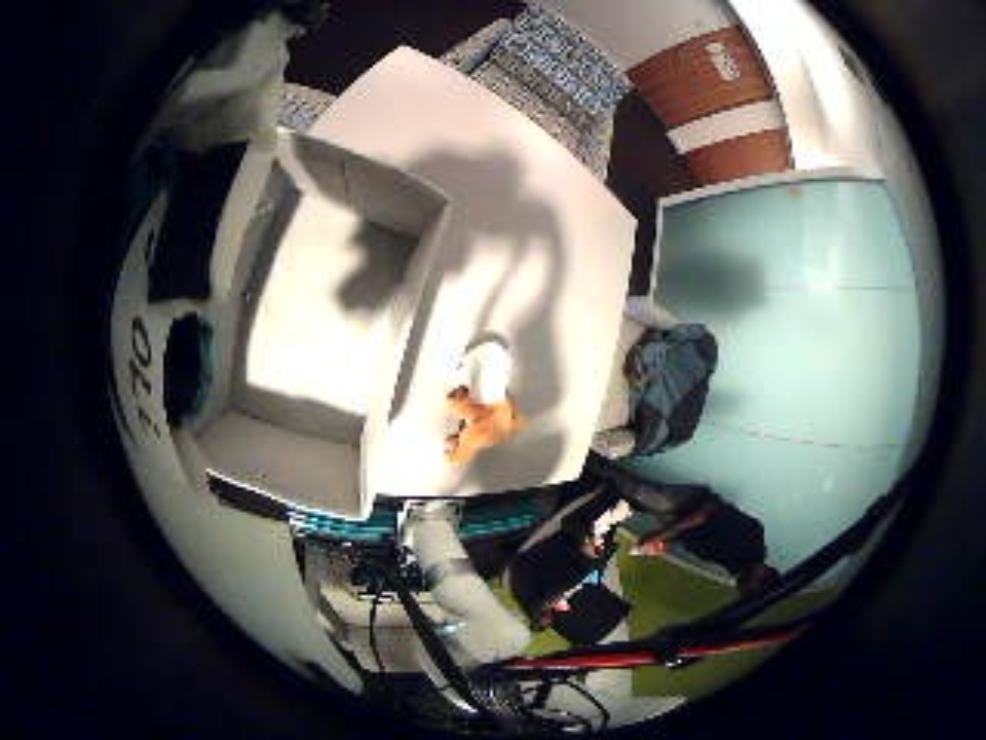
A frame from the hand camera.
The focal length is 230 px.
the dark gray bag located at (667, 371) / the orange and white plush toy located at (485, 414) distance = 134.9 cm
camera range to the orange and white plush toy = 31.7 cm
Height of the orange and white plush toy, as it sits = 8.6 cm
